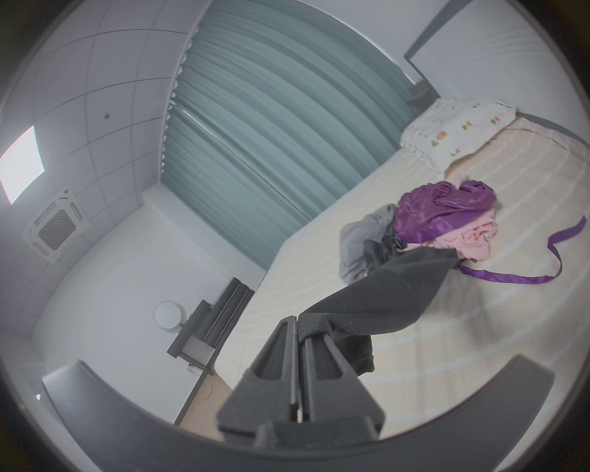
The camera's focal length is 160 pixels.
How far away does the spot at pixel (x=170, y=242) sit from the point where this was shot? approximately 2488 mm
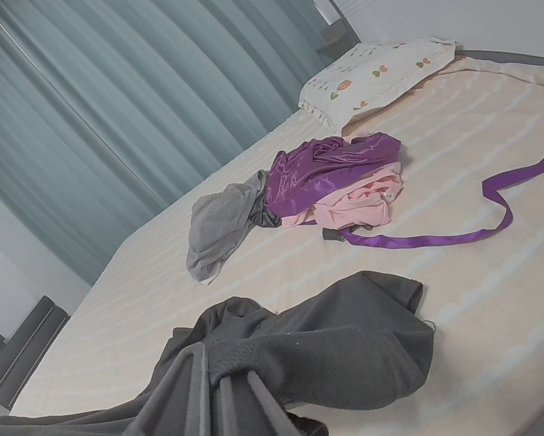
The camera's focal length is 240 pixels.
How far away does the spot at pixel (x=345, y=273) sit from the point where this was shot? approximately 349 mm
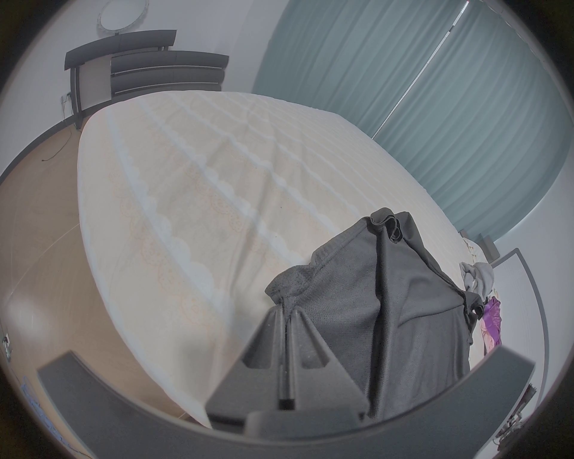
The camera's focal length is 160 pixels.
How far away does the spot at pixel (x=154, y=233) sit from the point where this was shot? approximately 106 mm
